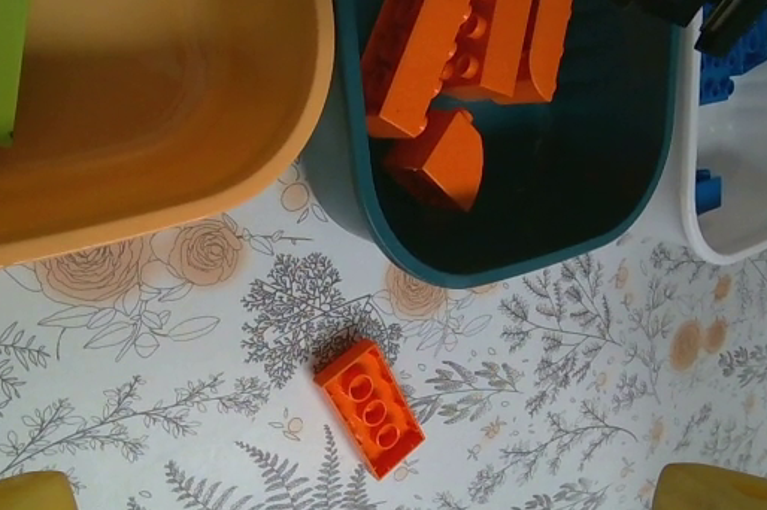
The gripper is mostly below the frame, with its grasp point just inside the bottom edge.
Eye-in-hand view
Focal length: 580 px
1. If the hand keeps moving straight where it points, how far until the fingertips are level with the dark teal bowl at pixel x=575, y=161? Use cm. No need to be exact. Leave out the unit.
21
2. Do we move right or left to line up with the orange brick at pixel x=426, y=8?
right
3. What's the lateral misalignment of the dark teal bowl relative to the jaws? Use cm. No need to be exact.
right: 10
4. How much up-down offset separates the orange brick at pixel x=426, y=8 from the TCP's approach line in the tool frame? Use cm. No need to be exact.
up: 7
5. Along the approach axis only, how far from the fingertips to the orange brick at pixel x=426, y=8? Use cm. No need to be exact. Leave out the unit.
17
